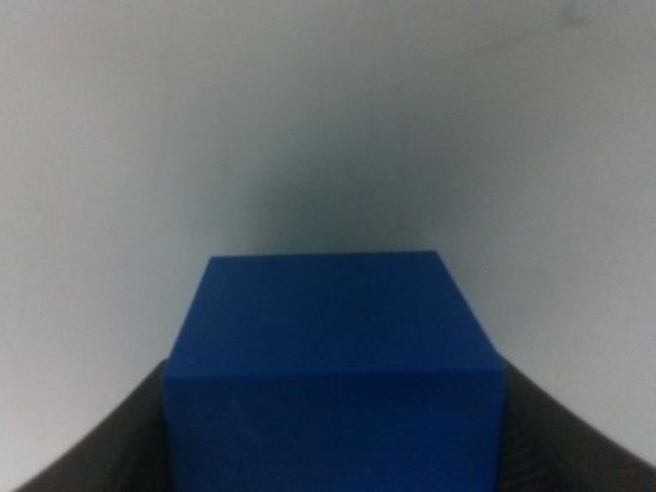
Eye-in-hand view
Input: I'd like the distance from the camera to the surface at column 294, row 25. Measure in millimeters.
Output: 135 millimeters
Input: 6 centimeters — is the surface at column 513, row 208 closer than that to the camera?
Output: no
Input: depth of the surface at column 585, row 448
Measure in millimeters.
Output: 81 millimeters
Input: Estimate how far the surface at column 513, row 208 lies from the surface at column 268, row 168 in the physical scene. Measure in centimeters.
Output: 6.0 centimeters
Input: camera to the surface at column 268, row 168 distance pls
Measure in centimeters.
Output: 14.7 centimeters
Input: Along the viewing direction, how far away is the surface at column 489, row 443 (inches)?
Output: 3.9 inches
